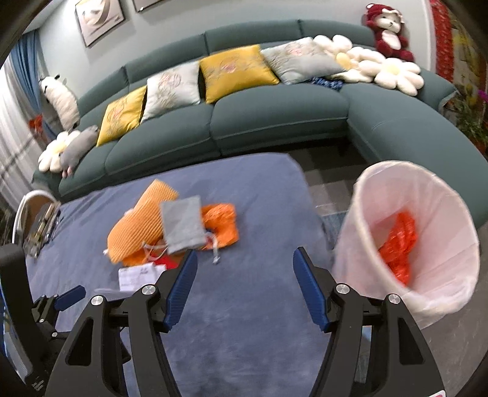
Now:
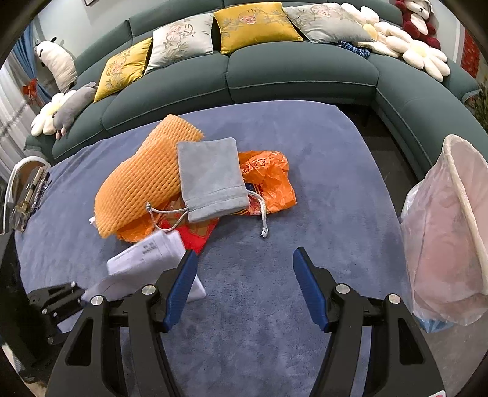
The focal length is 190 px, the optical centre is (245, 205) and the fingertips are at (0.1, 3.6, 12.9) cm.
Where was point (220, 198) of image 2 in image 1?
[187, 238]
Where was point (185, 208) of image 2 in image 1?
[166, 245]
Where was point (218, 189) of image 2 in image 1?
[186, 232]
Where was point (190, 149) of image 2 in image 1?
[168, 206]
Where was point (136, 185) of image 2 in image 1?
[135, 229]
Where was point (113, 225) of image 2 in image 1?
[120, 255]
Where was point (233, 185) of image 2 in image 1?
[195, 229]
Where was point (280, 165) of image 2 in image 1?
[226, 215]
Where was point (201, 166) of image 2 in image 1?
[175, 218]
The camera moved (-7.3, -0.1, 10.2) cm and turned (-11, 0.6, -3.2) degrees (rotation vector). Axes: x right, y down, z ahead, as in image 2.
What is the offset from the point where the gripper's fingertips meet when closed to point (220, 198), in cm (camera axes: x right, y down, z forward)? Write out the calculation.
Match in image 1: (187, 238)
Lens distortion: too large to triangulate
Depth ≈ 19.9 cm
Right of the camera = (x - centre x) · depth / focal length = (220 - 245) · 19.9 / 190 = -2.6 cm
Down from the camera = (y - centre y) · depth / focal length = (198 - 205) · 19.9 / 190 = -0.7 cm
From the fingertips = (right, down, depth) - fingertips = (-2.6, -0.7, 19.9) - (0.1, 3.6, 12.9) = (-2.7, -4.3, 7.0) cm
Between the fingers? no
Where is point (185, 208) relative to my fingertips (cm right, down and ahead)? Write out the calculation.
Match in image 1: (166, 245)
Lens distortion: too large to triangulate
Depth ≈ 19.4 cm
Right of the camera ≈ -6.3 cm
Down from the camera ≈ 0.3 cm
From the fingertips = (right, down, depth) - fingertips = (-6.3, 0.3, 19.4) - (0.1, 3.6, 12.9) = (-6.4, -3.3, 6.5) cm
Between the fingers? no
